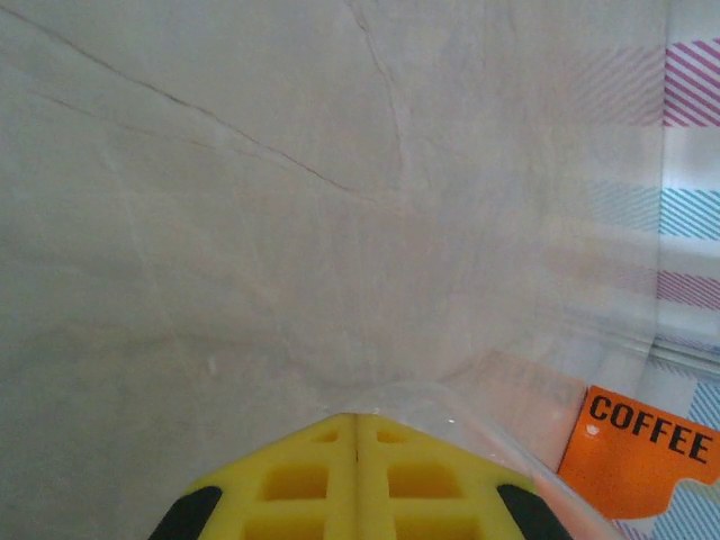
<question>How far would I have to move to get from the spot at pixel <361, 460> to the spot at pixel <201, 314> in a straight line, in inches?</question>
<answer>1.8 inches</answer>
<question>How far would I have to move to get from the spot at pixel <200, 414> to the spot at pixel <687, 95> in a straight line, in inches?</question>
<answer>18.0 inches</answer>
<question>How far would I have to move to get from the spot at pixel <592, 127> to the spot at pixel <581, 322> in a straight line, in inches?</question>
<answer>6.1 inches</answer>
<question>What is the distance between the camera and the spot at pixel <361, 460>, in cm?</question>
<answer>7.0 centimetres</answer>
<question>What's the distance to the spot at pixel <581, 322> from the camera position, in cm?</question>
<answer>33.9 centimetres</answer>
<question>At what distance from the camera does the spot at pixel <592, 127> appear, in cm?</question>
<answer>25.3 centimetres</answer>
